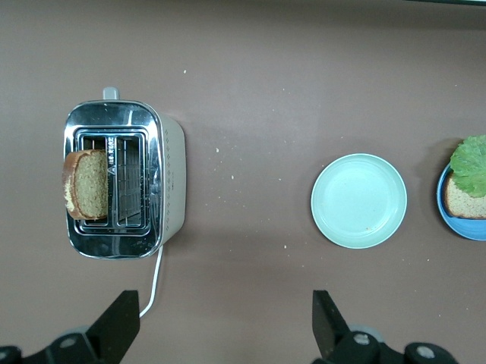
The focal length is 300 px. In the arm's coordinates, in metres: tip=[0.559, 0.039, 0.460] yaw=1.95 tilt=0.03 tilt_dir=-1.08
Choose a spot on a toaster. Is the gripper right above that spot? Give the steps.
Toaster: pixel (142, 142)
Where the gripper would land: (247, 194)
Offset right in the image ≈ -0.152 m
Offset up in the image ≈ 0.105 m
Image right, in the arm's axes = (cos(yaw), sin(yaw)) = (cos(1.95), sin(1.95)) = (-0.370, 0.929)
Image up, in the arm's axes = (-sin(yaw), cos(yaw)) = (-0.929, -0.370)
Move = offset right × image right + offset up × image up = -0.152 × (-0.370, 0.929) + 0.105 × (-0.929, -0.370) = (-0.041, -0.180) m
Target = tip + move = (0.559, 0.039) + (-0.041, -0.180) = (0.518, -0.141) m
Length of the move = √((-0.041)² + (-0.180)²) = 0.185 m
Lined up (within 0.02 m)? 0.185 ≥ 0.02, so no
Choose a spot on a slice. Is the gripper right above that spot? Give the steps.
Slice: pixel (85, 172)
Where the gripper would land: (247, 194)
Offset right in the image ≈ -0.228 m
Offset up in the image ≈ 0.062 m
Image right, in the arm's axes = (cos(yaw), sin(yaw)) = (cos(1.95), sin(1.95)) = (-0.370, 0.929)
Image up, in the arm's axes = (-sin(yaw), cos(yaw)) = (-0.929, -0.370)
Move = offset right × image right + offset up × image up = -0.228 × (-0.370, 0.929) + 0.062 × (-0.929, -0.370) = (0.027, -0.235) m
Target = tip + move = (0.559, 0.039) + (0.027, -0.235) = (0.586, -0.196) m
Length of the move = √(0.027² + (-0.235)²) = 0.237 m
Lined up (within 0.02 m)? 0.237 ≥ 0.02, so no
